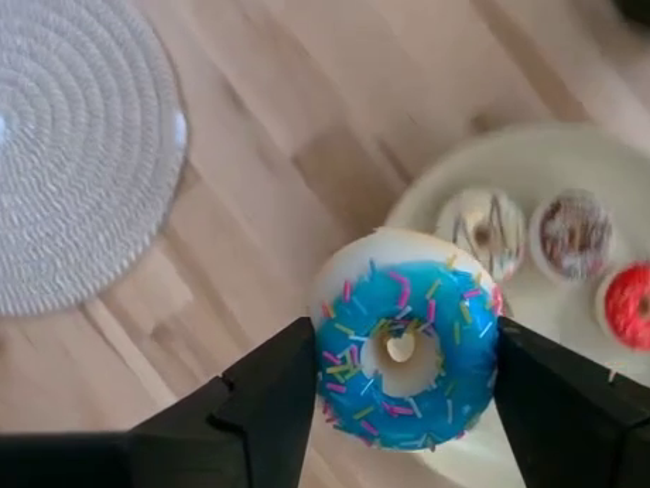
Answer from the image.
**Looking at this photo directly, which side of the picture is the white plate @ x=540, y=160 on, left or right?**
Right.

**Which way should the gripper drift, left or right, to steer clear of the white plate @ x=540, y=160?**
Left.

